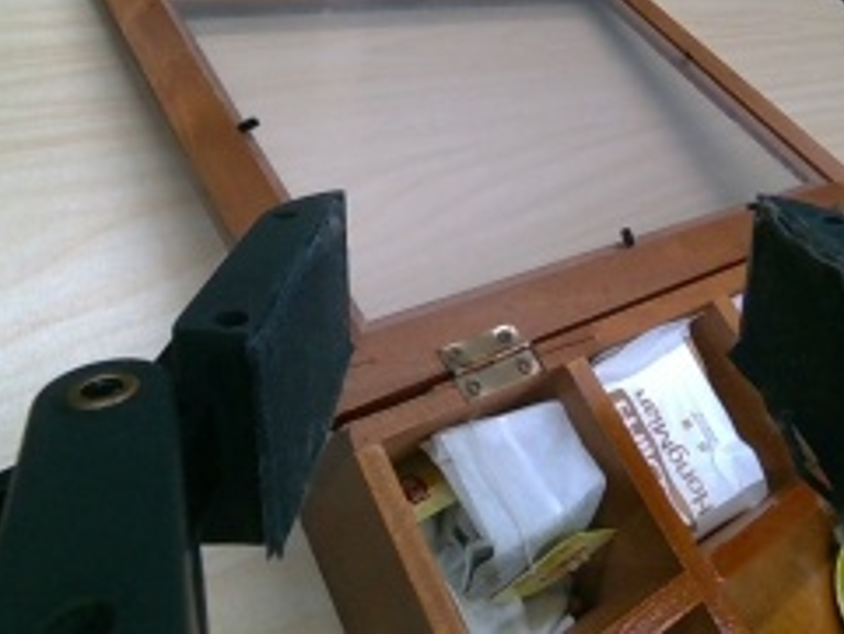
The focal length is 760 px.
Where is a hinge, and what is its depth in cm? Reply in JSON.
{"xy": [488, 362], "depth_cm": 18.9}
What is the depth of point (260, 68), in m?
0.283
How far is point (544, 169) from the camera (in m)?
0.316
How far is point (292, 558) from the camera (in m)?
0.191
